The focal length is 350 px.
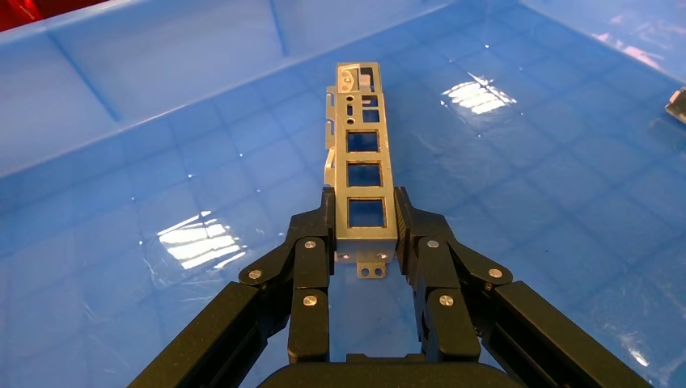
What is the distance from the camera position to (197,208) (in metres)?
0.202

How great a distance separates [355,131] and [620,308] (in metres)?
0.142

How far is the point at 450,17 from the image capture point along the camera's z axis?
0.284 meters

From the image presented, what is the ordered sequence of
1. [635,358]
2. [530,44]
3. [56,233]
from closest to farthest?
[635,358]
[56,233]
[530,44]

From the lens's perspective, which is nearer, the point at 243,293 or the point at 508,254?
the point at 243,293

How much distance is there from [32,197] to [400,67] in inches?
10.18

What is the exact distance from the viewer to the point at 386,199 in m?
0.157

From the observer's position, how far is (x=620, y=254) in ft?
0.530

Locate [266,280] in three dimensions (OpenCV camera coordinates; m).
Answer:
(-0.023, 0.025, 0.106)

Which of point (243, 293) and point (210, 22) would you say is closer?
point (243, 293)

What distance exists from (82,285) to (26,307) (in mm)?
28

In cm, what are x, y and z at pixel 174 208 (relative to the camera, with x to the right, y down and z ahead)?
(-9.9, 0.6, 20.4)

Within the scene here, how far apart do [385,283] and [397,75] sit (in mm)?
154

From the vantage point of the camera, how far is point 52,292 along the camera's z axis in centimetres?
18.2

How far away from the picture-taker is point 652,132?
0.646 feet

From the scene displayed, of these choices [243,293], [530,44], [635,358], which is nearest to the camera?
[243,293]

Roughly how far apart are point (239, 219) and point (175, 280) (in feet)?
0.147

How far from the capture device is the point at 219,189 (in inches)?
8.22

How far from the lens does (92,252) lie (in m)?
0.193

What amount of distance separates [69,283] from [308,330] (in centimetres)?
17.0

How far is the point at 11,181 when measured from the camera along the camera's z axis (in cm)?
23.0

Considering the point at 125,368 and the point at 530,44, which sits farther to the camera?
the point at 530,44

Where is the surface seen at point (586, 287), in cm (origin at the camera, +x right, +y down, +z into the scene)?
(10.8, 4.0, 15.5)
